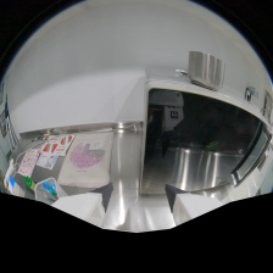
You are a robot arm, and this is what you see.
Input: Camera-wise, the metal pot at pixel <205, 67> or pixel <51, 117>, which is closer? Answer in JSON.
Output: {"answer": "metal pot at pixel <205, 67>"}
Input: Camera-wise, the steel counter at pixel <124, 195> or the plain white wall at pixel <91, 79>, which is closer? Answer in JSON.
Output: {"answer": "steel counter"}
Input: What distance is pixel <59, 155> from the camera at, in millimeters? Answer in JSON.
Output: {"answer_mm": 399}
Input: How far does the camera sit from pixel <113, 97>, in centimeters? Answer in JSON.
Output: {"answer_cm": 46}
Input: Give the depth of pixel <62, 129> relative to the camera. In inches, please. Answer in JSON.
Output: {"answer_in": 21}
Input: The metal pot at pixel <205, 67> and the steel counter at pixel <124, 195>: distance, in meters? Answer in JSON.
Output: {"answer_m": 0.36}
